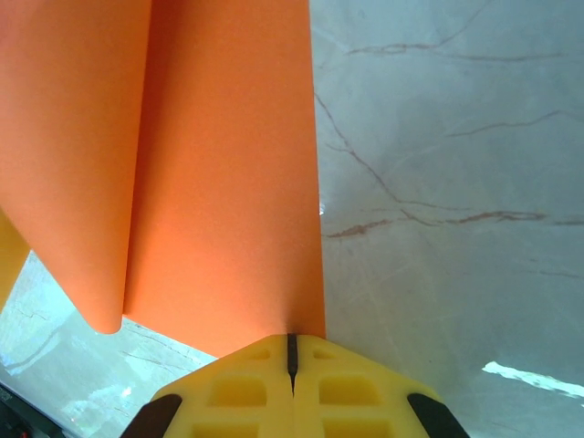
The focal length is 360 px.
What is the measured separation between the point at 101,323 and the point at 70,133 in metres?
0.076

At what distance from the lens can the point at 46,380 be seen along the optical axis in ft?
0.860

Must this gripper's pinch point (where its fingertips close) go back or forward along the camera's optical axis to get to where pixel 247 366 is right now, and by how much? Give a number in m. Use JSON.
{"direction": "back", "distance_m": 0.019}

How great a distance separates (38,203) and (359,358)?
8.1 cm

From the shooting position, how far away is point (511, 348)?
63mm

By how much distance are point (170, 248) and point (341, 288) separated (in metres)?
0.047

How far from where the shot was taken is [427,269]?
2.52 inches

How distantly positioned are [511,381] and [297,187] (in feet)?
0.178

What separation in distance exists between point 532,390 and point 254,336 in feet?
0.208

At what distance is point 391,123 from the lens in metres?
0.055

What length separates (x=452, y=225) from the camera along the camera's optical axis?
0.191ft

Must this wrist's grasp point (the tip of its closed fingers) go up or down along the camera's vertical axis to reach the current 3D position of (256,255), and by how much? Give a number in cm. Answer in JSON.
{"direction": "up", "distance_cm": 2.7}

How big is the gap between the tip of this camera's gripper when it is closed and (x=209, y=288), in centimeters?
2.8

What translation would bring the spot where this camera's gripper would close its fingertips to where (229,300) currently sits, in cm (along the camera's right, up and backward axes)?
(-1.7, 1.4, -0.2)

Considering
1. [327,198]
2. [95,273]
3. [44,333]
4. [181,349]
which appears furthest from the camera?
[44,333]

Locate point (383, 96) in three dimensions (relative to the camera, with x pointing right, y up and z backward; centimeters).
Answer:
(1.4, 1.9, -5.4)

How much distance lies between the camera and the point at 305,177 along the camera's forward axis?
0.067 m

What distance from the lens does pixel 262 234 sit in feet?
0.255

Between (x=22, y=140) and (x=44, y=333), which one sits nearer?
(x=22, y=140)

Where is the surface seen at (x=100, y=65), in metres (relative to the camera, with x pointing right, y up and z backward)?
(-0.033, 0.027, -0.062)

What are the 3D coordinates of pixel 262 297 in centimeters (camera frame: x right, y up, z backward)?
(-0.6, -1.9, -8.8)

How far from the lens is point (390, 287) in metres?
0.070

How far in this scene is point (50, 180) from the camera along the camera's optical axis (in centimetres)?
7.8

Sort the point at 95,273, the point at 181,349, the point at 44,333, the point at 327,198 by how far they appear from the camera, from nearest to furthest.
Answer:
the point at 327,198 → the point at 95,273 → the point at 181,349 → the point at 44,333

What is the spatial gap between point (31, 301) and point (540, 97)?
0.751ft

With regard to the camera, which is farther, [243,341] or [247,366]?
[243,341]

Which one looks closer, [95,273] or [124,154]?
[124,154]
